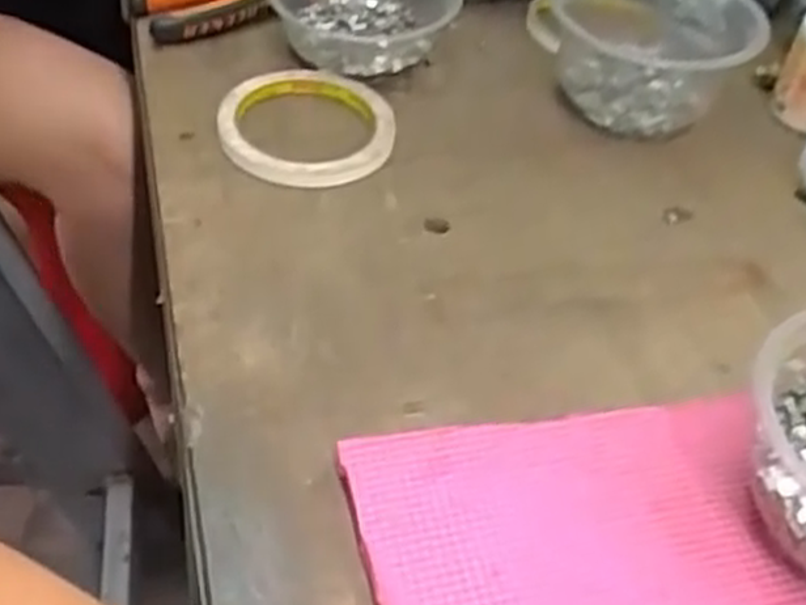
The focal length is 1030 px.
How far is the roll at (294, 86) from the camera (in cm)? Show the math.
Edge pixels: (217, 129), (396, 129)
Real size ≈ 10.0 cm
Apparent size = 396 - 217 = 179 px
Distance from the camera = focal length × real size / apparent size = 1030 × 10.0 / 179 = 57.5 cm
